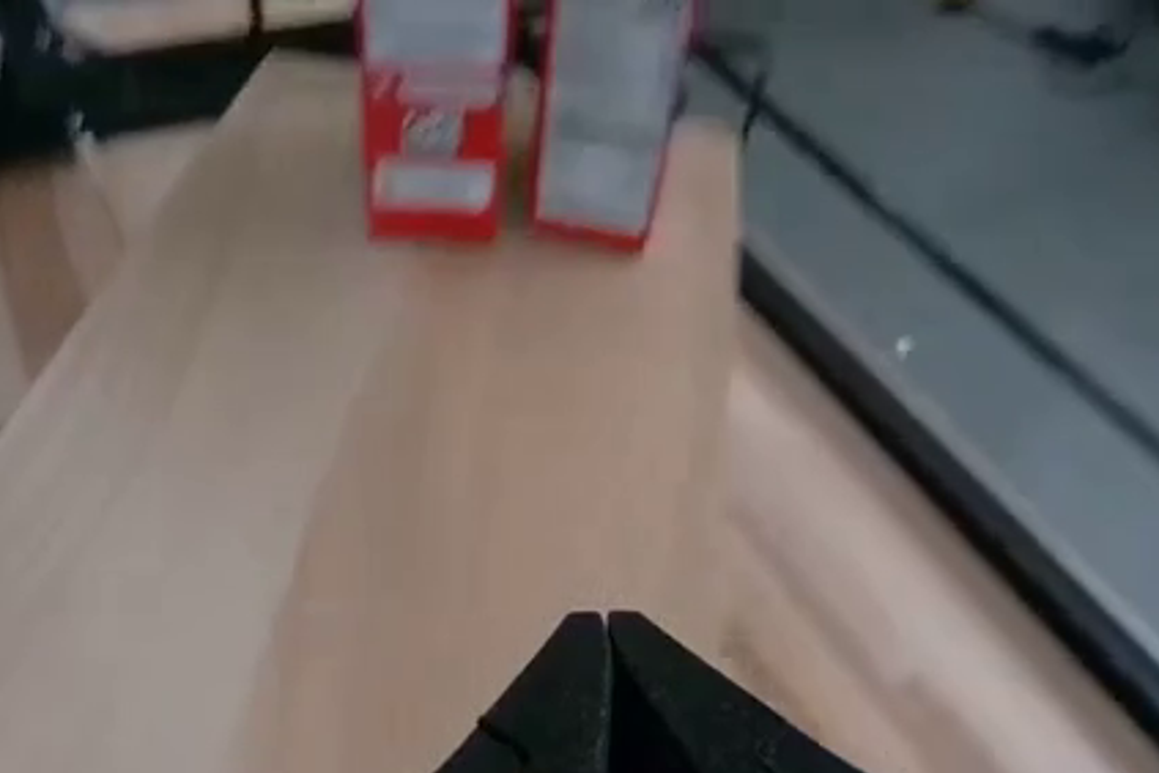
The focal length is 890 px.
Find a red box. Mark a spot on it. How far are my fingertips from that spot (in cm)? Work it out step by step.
Where the fingertips would meet: pixel (619, 645), depth ≈ 10.9 cm
Red box: pixel (431, 100), depth ≈ 25.8 cm
Ahead = object depth − fingertip depth = 25.8 − 10.9 = 14.9 cm
Right of the fingertips ≈ -4.0 cm
Down from the fingertips ≈ -13.3 cm
Straight-line distance = √(ahead² + right² + down²) = √(14.9² + (-4.0)² + (-13.3)²) = 20.4 cm
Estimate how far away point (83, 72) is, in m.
0.567
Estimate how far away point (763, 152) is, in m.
2.185
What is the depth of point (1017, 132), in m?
2.323
